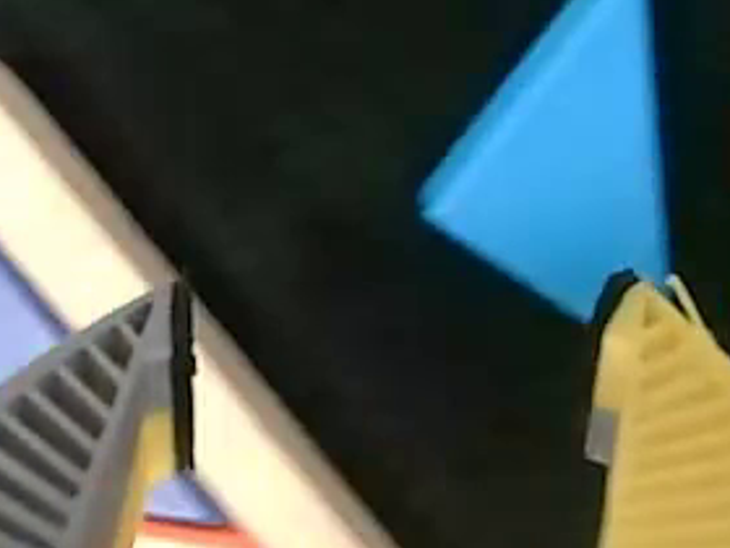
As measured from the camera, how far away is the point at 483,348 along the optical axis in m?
0.140

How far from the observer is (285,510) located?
0.142 meters

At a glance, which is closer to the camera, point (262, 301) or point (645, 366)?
point (645, 366)

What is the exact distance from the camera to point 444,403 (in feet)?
0.468

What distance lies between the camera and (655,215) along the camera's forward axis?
131mm

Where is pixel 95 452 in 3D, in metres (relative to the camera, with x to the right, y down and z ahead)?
(-0.023, 0.015, 0.101)

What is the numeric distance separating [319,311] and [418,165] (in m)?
0.021

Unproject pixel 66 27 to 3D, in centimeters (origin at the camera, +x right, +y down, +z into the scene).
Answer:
(-3.1, -2.6, 12.0)

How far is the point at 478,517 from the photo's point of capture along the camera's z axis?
0.150 metres

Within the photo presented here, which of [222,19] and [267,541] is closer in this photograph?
[222,19]

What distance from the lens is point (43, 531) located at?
0.300ft

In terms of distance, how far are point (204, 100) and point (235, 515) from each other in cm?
4.9

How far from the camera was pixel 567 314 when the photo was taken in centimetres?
13.9

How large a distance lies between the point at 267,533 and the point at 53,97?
2.24 inches

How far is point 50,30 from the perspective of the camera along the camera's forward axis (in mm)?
120

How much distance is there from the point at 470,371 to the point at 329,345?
1.7 centimetres
